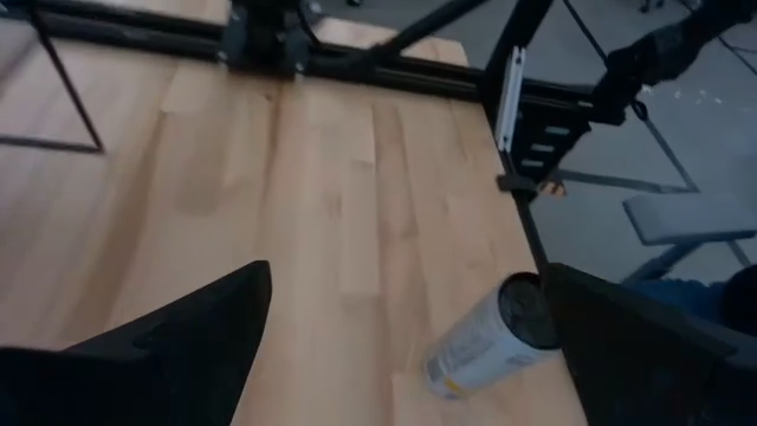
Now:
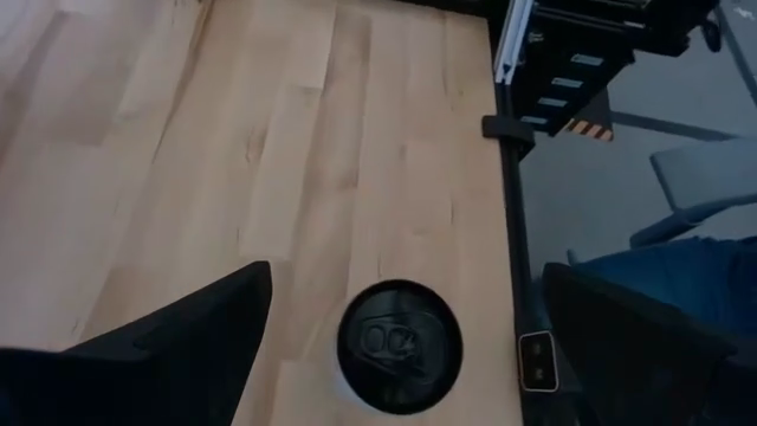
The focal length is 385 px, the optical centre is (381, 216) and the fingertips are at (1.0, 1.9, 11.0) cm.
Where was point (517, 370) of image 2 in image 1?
[569, 370]
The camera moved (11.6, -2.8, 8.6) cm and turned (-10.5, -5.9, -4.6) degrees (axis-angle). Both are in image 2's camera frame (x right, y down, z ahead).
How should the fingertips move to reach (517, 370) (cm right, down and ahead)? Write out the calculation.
Match in image 1: (569, 370)
Lens distortion: small
Corrected for the turn = (569, 370) rotated by (10.5, 5.9, 4.6) degrees = (597, 315)
Disparity in x = 597 − 517 = 80 px
Pixels from centre = 597 − 381 = 216 px
Depth = (focal length × move right − pixels from centre × move ahead) ÷ disparity = (385 × 11.6 − 216 × 8.6) ÷ 80 = (4466 − 1857.6) ÷ 80 = 2608.4 ÷ 80 = 32.6 cm
Right of the camera ≈ 11.7 cm
Down from the camera ≈ 13.2 cm
From the fingertips = (right, down, depth) − fingertips = (11.7, 13.2, 32.6) − (1.0, 1.9, 11.0) = (10.7, 11.3, 21.6) cm
If I closed now, would that point be between the fingertips? no
